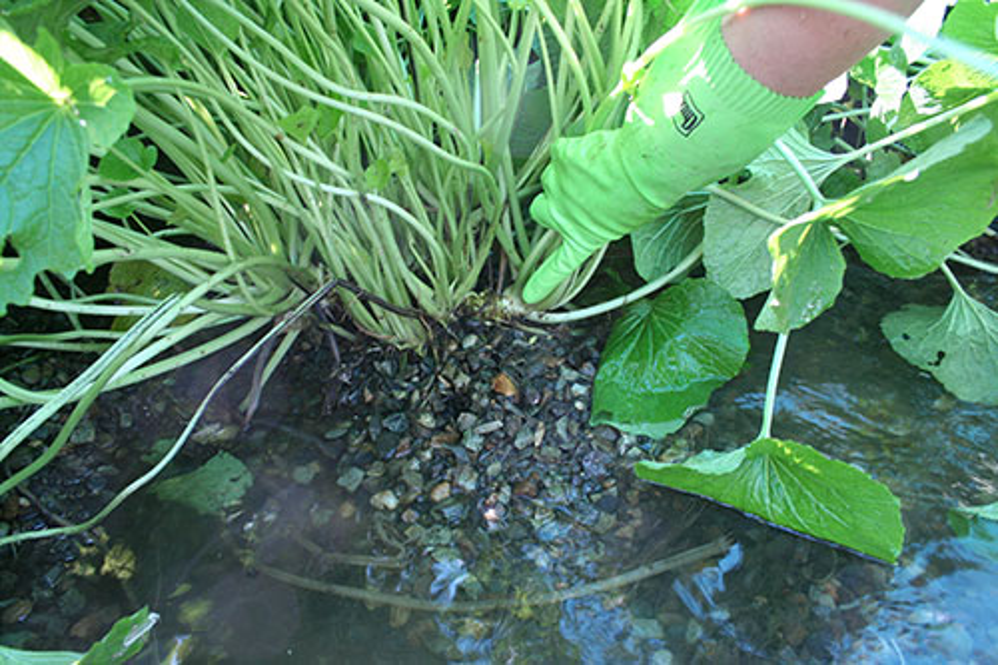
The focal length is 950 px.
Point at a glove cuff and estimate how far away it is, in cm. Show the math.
Location: (747, 86)
Edges: (703, 48), (793, 122)
Span in the image = √((793 − 703)² + (122 − 48)²) = 117 px
Physical span ≈ 10.0 cm
Depth = focal length × physical span / span in the image = 950 × 10.0 / 117 = 81.2 cm
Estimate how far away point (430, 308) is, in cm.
119.9
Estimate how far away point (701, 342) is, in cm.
116.0
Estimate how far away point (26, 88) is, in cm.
72.7
